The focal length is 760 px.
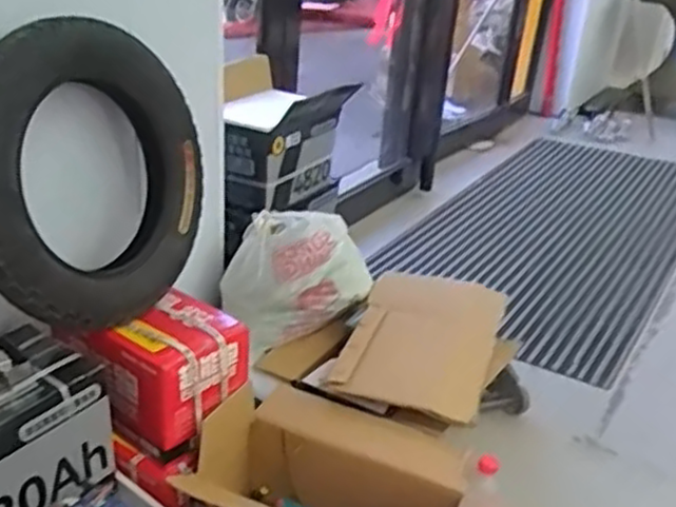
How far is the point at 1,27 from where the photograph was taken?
1.150 metres

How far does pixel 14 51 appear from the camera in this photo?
1.028 metres

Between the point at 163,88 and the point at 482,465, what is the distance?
2.654 ft

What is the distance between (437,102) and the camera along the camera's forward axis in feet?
9.540

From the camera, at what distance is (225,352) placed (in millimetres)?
1206

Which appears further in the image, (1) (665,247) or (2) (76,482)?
(1) (665,247)

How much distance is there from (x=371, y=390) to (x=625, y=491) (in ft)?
1.983

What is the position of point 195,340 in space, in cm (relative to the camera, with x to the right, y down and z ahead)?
(-22.7, 14.0, 119.5)

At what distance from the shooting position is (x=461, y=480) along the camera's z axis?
1250 mm

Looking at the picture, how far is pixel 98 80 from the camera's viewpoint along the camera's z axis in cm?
116.0

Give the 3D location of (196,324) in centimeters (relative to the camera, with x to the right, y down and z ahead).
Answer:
(-23.3, 11.7, 123.8)

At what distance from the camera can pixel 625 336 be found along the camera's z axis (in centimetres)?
218.5

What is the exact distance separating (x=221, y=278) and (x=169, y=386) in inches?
18.64

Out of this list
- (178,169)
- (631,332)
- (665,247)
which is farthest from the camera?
(665,247)

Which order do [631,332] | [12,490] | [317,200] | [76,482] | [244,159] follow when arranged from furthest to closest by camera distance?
[631,332] → [317,200] → [244,159] → [76,482] → [12,490]

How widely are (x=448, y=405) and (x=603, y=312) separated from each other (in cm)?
109.7

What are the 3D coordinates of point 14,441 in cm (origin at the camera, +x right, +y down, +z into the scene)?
(-44.5, 25.9, 98.9)

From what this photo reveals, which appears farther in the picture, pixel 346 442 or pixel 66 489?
pixel 346 442

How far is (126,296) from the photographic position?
46.75 inches

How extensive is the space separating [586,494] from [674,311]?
0.921 metres

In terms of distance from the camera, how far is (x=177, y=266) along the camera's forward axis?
127.6 centimetres

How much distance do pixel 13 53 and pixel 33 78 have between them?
0.052 meters

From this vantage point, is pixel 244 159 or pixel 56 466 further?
pixel 244 159
